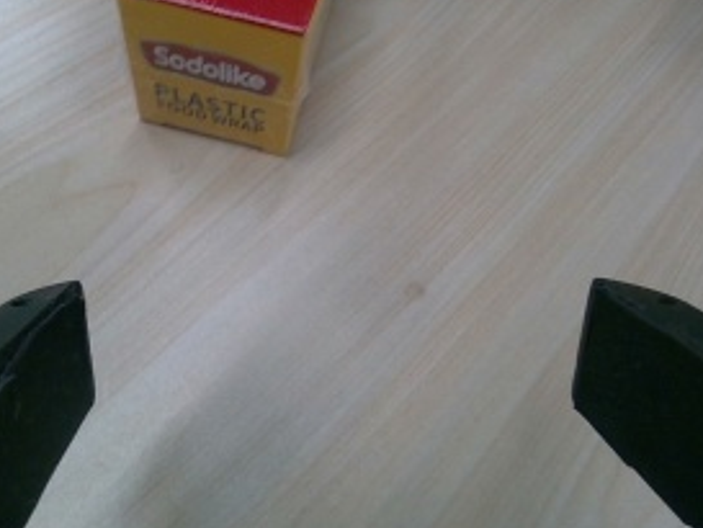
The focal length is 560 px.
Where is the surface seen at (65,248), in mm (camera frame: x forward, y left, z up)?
(156, 84, 5)

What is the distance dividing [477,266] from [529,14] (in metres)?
0.126

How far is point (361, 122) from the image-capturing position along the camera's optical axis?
200mm

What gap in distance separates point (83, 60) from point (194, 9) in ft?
0.234

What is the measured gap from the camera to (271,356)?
0.509ft

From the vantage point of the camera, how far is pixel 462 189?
0.640 feet

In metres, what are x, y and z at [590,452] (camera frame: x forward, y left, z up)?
(0.163, -0.065, -0.052)

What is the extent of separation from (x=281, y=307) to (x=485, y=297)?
0.207 feet

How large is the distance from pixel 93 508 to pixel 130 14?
0.128 meters

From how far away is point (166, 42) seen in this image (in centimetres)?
15.0

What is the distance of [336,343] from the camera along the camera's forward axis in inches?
6.33

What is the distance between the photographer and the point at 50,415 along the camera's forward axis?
7.6cm

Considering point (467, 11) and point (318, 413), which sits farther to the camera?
point (467, 11)

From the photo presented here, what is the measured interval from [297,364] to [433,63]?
13.1 cm

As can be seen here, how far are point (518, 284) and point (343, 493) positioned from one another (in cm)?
8.5

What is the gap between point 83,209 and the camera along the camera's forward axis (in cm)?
16.2

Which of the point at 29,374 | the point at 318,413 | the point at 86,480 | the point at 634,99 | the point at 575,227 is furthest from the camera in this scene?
the point at 634,99

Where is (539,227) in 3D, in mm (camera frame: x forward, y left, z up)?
(194, -61, 12)

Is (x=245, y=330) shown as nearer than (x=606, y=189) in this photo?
Yes

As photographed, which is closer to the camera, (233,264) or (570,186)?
(233,264)

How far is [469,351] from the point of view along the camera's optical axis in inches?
6.65

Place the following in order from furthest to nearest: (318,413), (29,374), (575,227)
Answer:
(575,227) → (318,413) → (29,374)

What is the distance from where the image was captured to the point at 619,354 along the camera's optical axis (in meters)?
0.091
